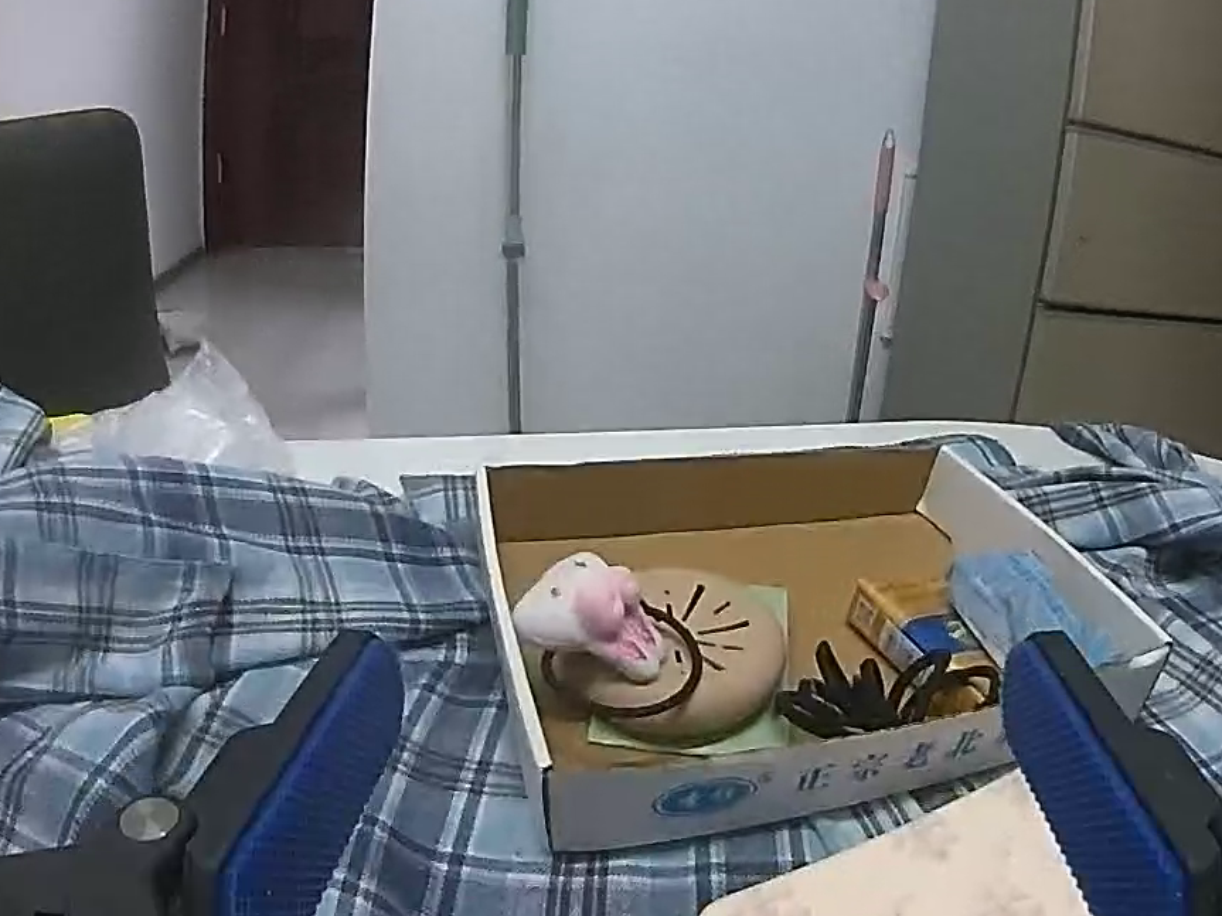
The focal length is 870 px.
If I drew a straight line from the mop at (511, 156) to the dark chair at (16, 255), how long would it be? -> Around 79.4 cm.
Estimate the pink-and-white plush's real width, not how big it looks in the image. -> Around 3.2 cm.
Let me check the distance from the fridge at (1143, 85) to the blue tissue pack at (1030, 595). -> Around 97.8 cm.
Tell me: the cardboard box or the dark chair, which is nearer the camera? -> The cardboard box.
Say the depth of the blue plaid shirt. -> Around 22.6 cm.
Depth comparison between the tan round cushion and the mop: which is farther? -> The mop.
